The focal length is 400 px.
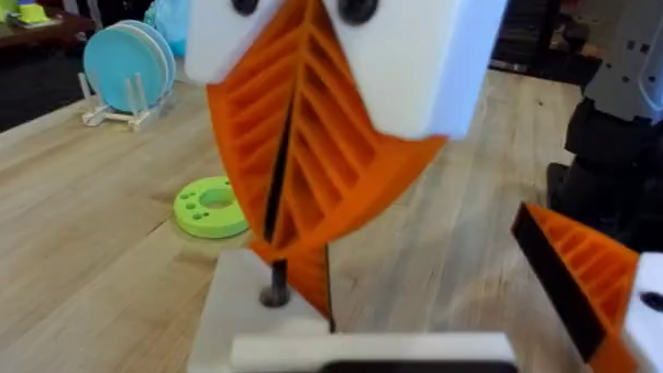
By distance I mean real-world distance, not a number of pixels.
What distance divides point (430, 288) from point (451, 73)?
30.7 cm

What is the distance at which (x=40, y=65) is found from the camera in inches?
112.24

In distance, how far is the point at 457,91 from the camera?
0.104 metres

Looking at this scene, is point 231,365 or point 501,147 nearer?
point 231,365

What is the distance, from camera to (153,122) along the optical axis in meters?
0.600

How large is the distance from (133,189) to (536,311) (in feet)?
1.447

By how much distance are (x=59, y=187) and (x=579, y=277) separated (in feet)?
1.681

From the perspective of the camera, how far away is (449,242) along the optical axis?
42.6 centimetres

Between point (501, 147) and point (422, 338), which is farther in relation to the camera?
point (501, 147)

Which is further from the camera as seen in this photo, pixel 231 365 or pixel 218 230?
pixel 218 230

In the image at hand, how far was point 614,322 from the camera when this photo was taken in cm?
13.9

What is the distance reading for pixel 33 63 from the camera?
2882 mm

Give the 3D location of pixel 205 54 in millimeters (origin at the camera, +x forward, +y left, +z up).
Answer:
(144, 45, 47)

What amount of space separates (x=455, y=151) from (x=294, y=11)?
500 millimetres

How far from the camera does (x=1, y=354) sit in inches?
11.54

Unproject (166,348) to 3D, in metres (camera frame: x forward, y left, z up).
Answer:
(0.305, 0.127, -0.125)

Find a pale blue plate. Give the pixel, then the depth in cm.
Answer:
[129,59], 57.3 cm

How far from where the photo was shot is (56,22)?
1.404 m
